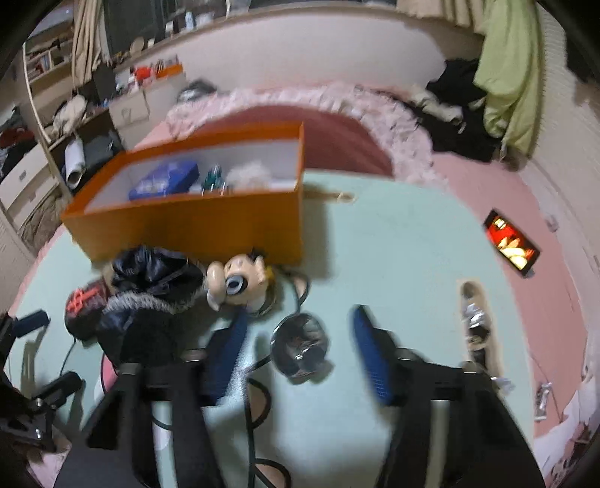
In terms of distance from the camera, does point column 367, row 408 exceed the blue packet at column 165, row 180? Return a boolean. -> false
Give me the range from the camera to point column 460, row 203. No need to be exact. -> 23 centimetres
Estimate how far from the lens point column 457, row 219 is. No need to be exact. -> 21 centimetres
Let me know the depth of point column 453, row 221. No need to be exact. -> 20 centimetres
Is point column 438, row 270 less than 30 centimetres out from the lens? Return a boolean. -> true
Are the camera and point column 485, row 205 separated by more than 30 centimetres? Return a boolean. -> true
